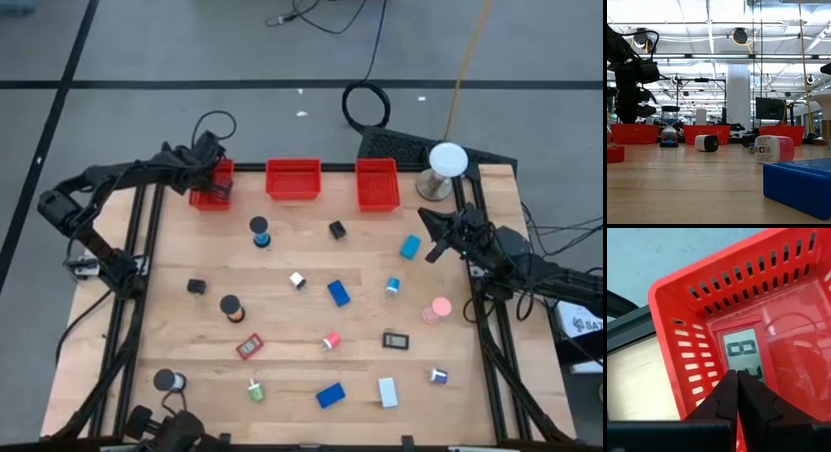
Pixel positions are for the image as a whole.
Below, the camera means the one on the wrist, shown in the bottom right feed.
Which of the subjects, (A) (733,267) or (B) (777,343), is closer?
(A) (733,267)

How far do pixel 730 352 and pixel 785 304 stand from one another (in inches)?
2.04

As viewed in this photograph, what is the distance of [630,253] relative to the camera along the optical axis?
46.40 inches

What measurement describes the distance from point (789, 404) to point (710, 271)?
7.6cm

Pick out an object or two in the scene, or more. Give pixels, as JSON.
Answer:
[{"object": "small red-framed display", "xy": [741, 352]}]

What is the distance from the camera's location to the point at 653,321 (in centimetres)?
10.4

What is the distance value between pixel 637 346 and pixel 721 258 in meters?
0.111

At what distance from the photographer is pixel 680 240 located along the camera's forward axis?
1.104m

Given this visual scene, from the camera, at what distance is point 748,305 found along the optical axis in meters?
0.148

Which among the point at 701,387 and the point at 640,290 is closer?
the point at 701,387

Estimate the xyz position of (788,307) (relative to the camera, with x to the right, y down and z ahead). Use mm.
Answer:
(49, -23, 142)

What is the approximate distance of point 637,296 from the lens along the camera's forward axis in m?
1.135

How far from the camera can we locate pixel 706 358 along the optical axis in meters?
0.133

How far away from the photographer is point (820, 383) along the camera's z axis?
0.436 ft

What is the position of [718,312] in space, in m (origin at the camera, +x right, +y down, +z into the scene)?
(0.000, -0.020, 0.146)

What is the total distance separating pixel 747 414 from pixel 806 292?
0.324ft

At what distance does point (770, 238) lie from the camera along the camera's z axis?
0.327ft

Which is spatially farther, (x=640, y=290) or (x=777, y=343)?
(x=640, y=290)
